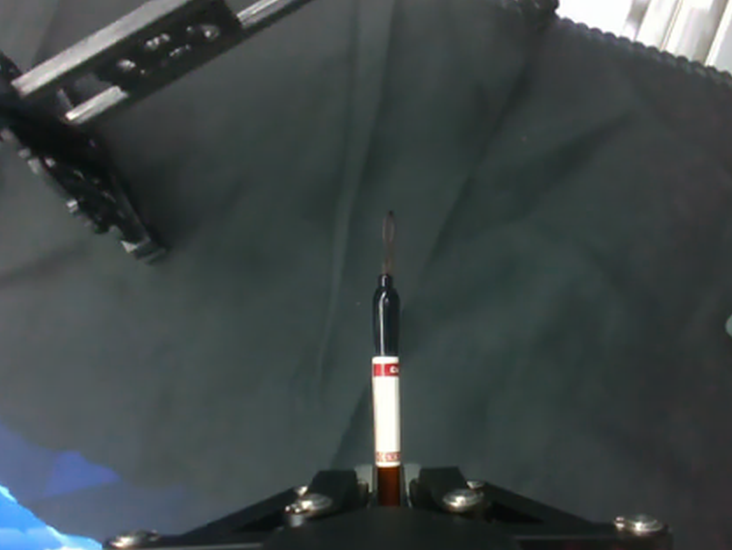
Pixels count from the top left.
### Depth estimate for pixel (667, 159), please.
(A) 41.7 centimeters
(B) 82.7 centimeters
(A)

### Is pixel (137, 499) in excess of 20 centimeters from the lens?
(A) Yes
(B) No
(A)

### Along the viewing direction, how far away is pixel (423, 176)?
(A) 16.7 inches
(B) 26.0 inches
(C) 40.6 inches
(A)

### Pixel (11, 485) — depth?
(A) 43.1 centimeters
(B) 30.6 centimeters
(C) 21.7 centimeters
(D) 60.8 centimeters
(A)

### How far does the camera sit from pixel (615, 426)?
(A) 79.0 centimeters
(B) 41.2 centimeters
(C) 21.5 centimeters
(B)

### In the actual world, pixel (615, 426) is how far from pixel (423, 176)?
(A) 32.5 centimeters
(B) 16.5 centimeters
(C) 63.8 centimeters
(B)

